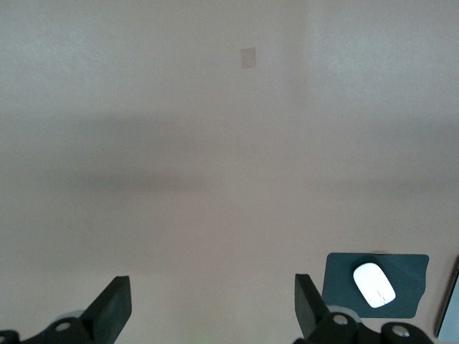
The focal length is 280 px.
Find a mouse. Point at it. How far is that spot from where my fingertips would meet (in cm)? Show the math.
Where the fingertips would meet: pixel (214, 280), depth: about 16.4 cm
Mouse: pixel (374, 284), depth: about 54.3 cm
Ahead = object depth - fingertip depth = 54.3 - 16.4 = 37.9 cm
Right of the fingertips: about 29.2 cm
Down from the fingertips: about 15.4 cm
Straight-line distance = sqrt(ahead^2 + right^2 + down^2) = sqrt(37.9^2 + 29.2^2 + 15.4^2) = 50.3 cm
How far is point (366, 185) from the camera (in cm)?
50.4
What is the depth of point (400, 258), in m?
0.55
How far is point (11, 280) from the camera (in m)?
0.57
